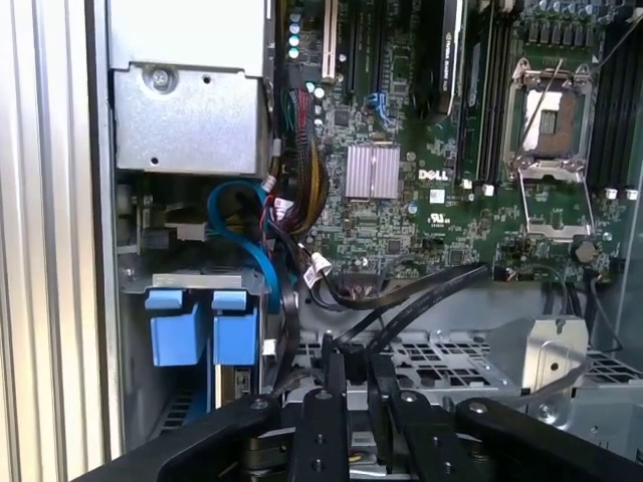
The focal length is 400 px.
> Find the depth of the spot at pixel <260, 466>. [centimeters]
10.3 centimeters, roughly.
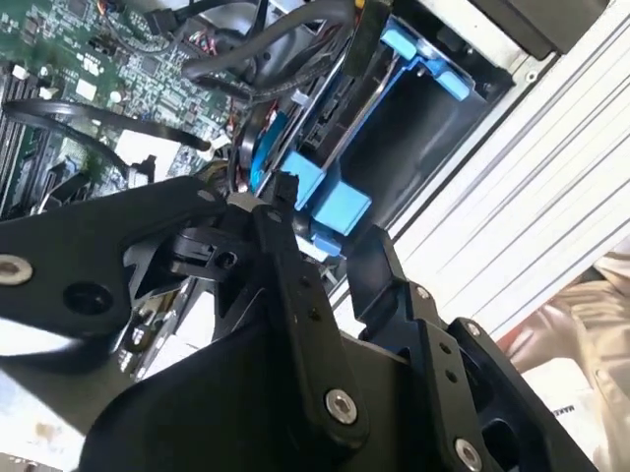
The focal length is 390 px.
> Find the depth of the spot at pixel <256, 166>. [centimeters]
24.3 centimeters, roughly.
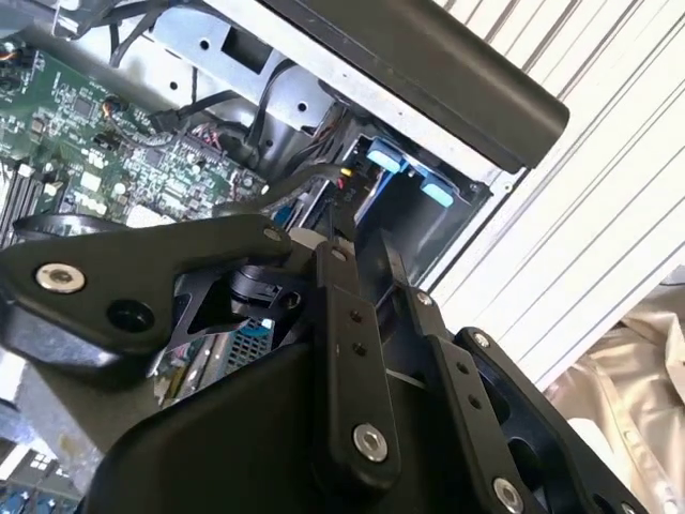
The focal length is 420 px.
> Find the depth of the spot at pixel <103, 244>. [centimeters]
7.6 centimeters, roughly.
